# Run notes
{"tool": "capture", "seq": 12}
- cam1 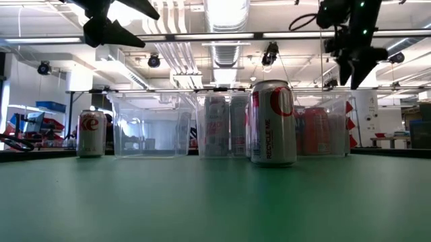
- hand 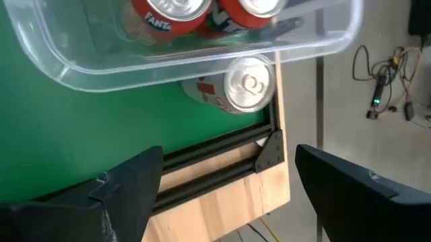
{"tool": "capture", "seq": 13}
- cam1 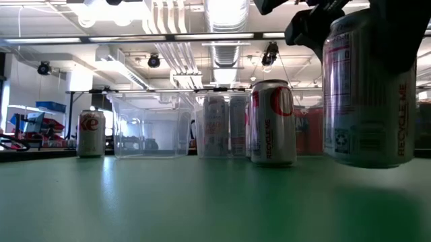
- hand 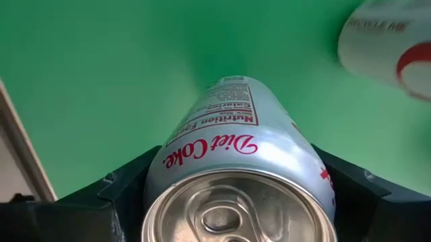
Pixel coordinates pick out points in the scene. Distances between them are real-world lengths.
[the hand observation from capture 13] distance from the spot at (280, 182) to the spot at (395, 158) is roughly 28.9 cm
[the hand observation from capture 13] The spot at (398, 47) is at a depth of 13.4 cm.
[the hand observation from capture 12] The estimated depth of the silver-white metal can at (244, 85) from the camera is 19.3 cm.
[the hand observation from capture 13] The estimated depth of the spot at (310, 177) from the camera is 7.6 cm.
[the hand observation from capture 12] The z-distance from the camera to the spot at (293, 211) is 178.1 cm.
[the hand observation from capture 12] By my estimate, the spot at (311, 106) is 161.1 cm from the camera.
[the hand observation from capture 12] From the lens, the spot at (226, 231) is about 38.7 cm away.
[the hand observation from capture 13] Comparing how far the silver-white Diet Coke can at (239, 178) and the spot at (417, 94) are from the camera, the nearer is the silver-white Diet Coke can at (239, 178).
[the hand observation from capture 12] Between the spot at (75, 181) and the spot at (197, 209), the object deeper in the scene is the spot at (197, 209).
